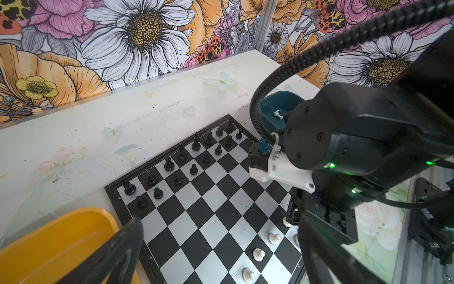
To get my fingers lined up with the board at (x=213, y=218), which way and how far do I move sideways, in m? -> left: 0.011
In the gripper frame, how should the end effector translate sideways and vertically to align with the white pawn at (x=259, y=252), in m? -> right: 0.062, down: 0.178
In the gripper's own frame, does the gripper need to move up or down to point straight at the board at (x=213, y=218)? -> down
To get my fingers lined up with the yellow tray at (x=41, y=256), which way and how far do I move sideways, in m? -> left: 0.243
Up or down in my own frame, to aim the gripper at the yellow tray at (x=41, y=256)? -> down
